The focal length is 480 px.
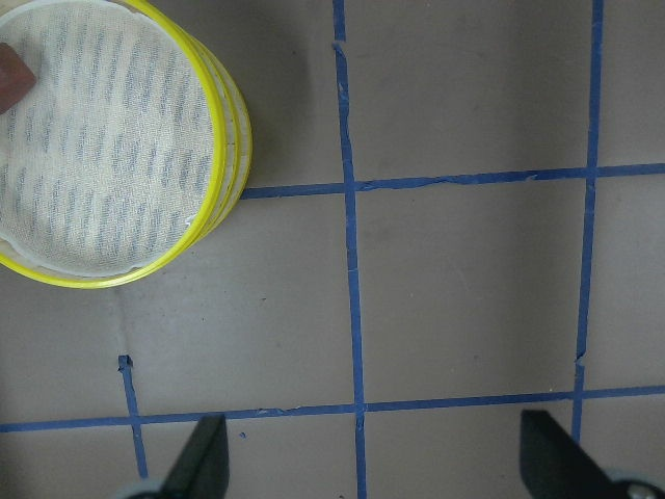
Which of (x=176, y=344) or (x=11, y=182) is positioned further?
(x=176, y=344)

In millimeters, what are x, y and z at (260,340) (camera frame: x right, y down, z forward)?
(-78, 95, 507)

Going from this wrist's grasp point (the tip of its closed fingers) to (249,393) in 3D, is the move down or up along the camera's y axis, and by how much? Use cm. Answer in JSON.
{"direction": "down", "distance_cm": 9.7}

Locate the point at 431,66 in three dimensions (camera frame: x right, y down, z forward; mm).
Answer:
(90, -171, 450)

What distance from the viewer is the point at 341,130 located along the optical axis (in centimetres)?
46.2

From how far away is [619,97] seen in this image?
456 mm

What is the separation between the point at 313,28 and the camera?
0.443 metres

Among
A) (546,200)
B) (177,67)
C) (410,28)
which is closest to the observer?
(177,67)

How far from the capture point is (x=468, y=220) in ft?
1.577

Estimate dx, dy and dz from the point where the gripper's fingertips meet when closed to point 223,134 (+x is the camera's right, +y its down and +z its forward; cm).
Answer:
(-9.1, -14.0, 18.6)

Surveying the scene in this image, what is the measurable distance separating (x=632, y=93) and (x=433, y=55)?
7.58 inches

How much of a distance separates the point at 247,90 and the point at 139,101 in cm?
11.2

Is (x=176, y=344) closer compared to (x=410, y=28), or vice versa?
(x=410, y=28)

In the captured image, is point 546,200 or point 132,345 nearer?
point 546,200

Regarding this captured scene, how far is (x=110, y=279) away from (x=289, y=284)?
178 millimetres

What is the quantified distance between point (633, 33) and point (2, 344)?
698mm

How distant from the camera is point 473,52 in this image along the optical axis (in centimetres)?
44.7

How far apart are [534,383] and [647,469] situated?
175mm

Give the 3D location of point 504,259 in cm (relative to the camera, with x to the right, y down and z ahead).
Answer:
(17.2, 1.0, 48.9)

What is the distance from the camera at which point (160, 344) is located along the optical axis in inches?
19.99

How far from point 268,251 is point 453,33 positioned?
0.270m

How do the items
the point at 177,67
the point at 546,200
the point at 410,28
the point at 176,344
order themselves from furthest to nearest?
1. the point at 176,344
2. the point at 546,200
3. the point at 410,28
4. the point at 177,67

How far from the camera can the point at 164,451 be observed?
21.04 inches

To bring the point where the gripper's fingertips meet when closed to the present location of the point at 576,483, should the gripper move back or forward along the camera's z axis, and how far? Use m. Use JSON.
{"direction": "back", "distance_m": 0.049}

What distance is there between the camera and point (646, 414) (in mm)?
525

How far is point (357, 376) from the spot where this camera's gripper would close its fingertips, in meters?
0.364

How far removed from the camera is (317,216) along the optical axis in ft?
1.573
